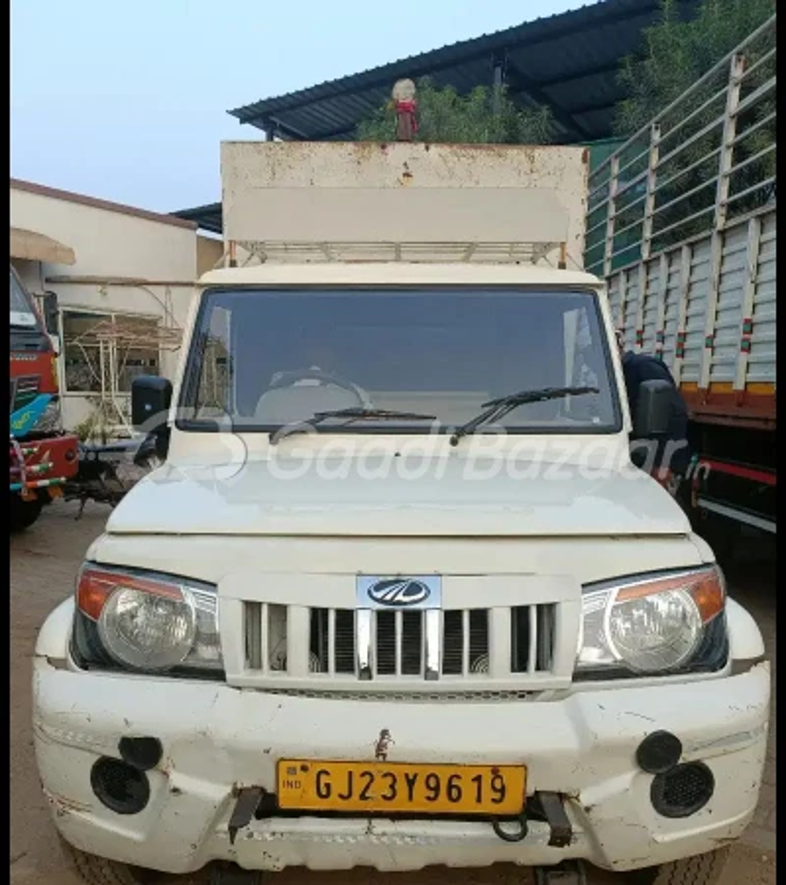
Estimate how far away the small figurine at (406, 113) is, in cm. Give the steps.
Opposite edges: (403, 78), (407, 141)
True span ≈ 41.0 cm
Apparent span = √((407 - 403)² + (141 - 78)²) = 63 px
Focal length ≈ 790 px
Depth = focal length × true span / apparent span = 790 × 41.0 / 63 = 514.1 cm
